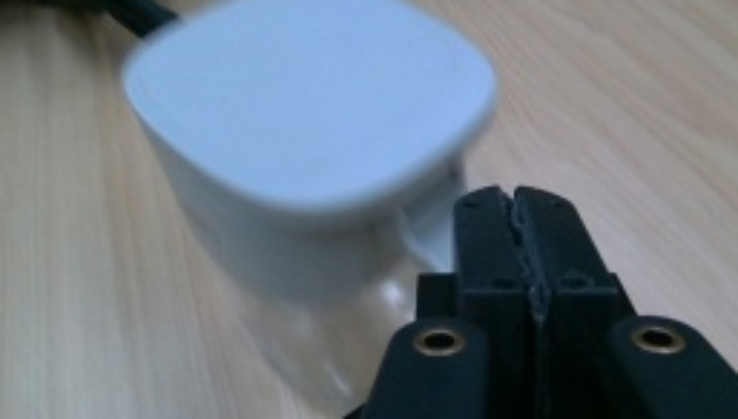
Q1. Of the point at [549, 35] and the lid at [305, 96], which lies nearer to the camera?
1) the lid at [305, 96]
2) the point at [549, 35]
A1. 1)

Q2. Say how much deeper the point at [659, 271] sits than the point at [242, 35].
1) 71mm
2) 140mm
3) 543mm
4) 276mm
A2. 1)

Q3. How far does the point at [659, 271] sit from the lid at [305, 96]?
1) 308mm
2) 88mm
3) 165mm
A3. 3)

Q4. Depth comparison between the point at [159, 33] and the point at [268, 291]: which is farther?
1) the point at [268, 291]
2) the point at [159, 33]
A4. 2)

Q5. I need to know: is the point at [136, 253] over 700mm from the camera?
1) Yes
2) No
A5. 2)

Q6. So how far away from us is the point at [99, 193] in this picture?
1) 632mm
2) 297mm
A6. 2)

Q7. How much distance lies between the point at [99, 193] and the point at [549, 35], point to point?
1) 804mm
2) 246mm
3) 445mm
A7. 2)

